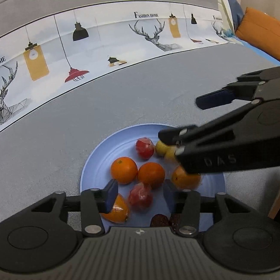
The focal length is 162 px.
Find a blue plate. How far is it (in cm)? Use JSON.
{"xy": [94, 159], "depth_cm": 21.9}
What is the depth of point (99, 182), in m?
0.208
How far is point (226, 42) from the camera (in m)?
0.724
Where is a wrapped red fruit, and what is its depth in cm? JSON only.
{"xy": [140, 197], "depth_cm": 17.3}
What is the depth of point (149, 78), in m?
0.393
